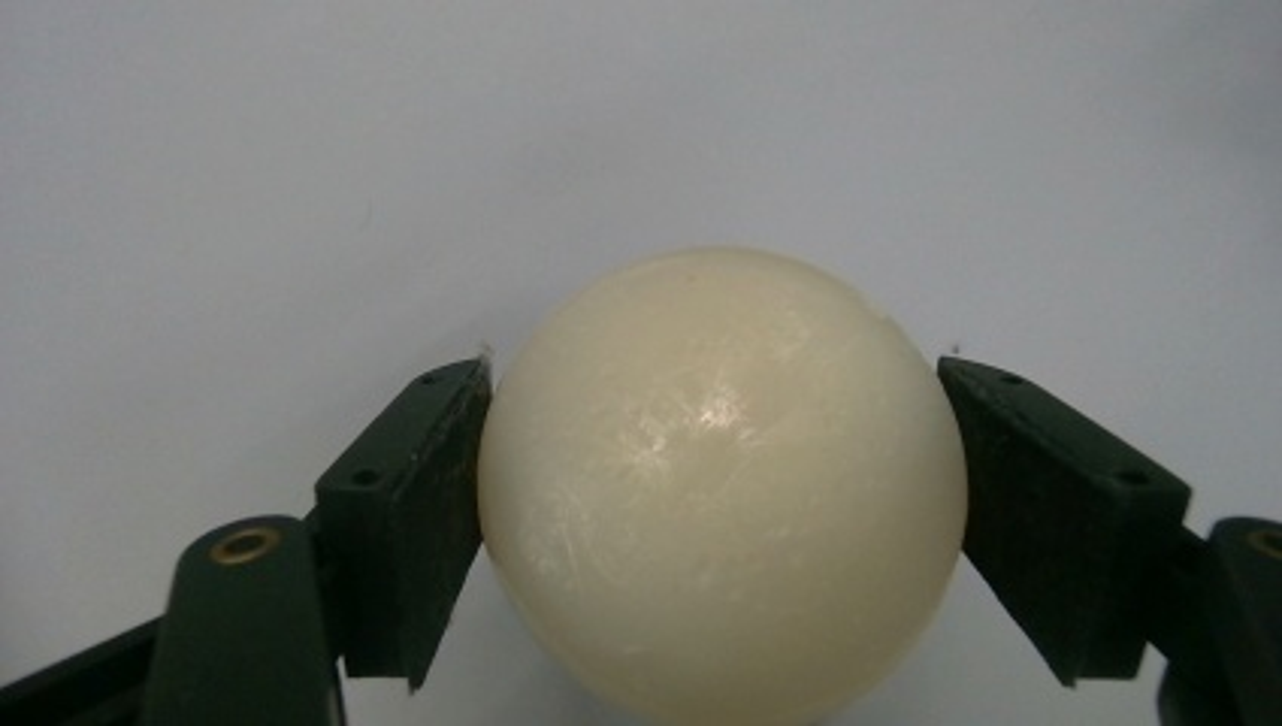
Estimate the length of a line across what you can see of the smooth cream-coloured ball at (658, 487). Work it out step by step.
True span: about 6.0 cm
Opposite edges: (482, 487), (963, 487)
Span in pixels = 963 - 482 = 481 px
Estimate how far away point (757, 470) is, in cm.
7.4
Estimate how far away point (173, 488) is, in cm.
14.3
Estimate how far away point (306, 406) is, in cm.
15.1
